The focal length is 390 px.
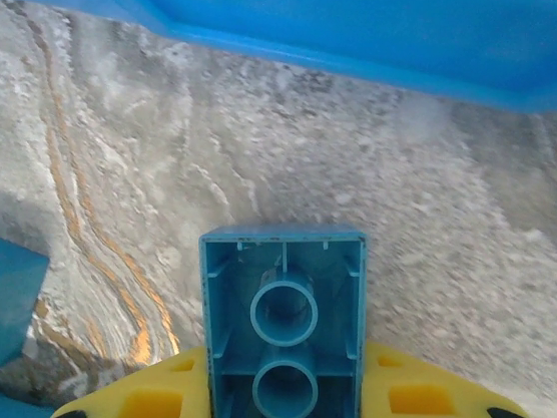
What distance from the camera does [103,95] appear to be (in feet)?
0.342

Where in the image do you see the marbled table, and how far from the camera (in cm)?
[109, 147], 10.5 cm

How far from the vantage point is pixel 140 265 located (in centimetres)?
10.6

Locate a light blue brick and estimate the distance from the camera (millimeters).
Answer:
(284, 328), 80 millimeters

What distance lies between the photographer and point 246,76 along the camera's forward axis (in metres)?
0.100

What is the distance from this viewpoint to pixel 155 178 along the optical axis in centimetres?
10.4

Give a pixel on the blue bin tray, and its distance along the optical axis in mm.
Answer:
[409,28], 57 mm

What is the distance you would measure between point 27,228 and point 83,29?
0.184 feet

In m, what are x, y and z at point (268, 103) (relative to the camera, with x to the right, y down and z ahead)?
(-0.002, -0.027, 0.100)

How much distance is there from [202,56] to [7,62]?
5.5cm

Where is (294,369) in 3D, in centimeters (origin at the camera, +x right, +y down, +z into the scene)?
(0.3, 3.4, 8.3)

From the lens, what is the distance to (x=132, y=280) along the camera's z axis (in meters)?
0.106

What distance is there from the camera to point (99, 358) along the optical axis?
0.108 m

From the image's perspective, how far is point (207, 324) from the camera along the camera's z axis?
75 mm

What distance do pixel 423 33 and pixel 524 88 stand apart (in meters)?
0.023

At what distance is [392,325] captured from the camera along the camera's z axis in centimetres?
10.0

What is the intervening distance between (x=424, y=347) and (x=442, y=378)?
2.9 cm
